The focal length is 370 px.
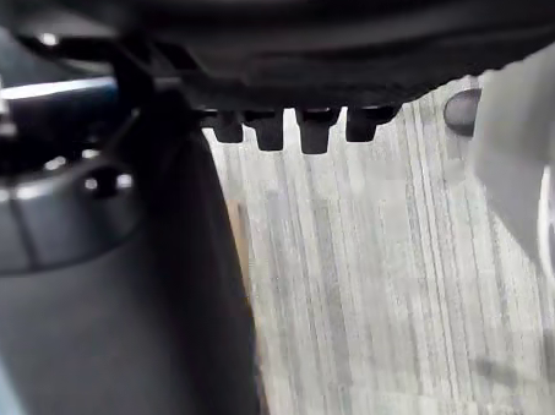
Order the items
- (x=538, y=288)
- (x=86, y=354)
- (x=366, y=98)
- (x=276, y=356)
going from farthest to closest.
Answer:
(x=276, y=356) → (x=538, y=288) → (x=366, y=98) → (x=86, y=354)

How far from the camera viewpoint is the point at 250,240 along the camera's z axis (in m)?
0.793

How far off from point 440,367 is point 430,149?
386 millimetres

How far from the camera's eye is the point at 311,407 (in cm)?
82.4

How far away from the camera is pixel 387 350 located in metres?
0.720

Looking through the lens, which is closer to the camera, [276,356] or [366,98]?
[366,98]

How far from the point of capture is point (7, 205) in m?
0.040

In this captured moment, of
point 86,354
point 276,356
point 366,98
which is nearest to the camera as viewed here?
point 86,354

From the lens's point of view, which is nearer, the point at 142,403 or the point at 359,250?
the point at 142,403

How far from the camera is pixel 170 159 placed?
5.4 cm

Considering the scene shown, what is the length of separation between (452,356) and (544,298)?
0.583 feet

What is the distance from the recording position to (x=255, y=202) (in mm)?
767

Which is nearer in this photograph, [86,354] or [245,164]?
[86,354]

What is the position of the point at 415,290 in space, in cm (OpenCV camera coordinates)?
(24.2, 14.6, 67.1)

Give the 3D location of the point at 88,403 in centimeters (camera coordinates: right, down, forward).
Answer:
(-2.7, 2.8, 5.3)

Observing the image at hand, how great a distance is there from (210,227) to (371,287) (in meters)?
0.683

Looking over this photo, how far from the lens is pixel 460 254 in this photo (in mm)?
625

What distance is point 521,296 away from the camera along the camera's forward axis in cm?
60.4

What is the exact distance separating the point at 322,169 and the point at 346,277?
0.693 ft

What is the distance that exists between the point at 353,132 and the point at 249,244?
667 millimetres

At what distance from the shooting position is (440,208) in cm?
62.1

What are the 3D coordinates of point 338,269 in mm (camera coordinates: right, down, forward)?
(118, 120, 723)

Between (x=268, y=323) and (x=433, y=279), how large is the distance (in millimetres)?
356
